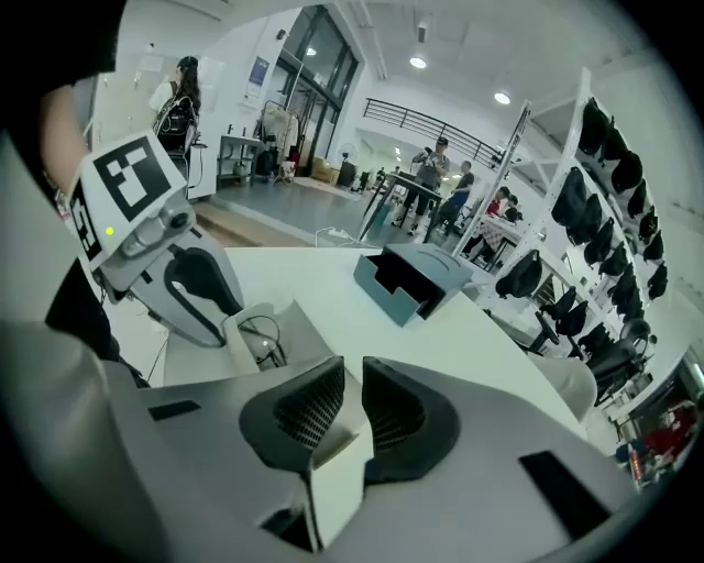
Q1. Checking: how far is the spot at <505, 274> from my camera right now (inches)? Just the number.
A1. 23.4

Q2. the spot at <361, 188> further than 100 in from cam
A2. yes

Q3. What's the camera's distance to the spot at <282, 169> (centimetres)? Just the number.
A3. 293.4

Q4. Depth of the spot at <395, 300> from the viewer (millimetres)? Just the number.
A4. 250

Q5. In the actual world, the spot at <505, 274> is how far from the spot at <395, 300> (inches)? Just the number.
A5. 27.6

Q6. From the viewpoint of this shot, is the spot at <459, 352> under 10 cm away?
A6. no

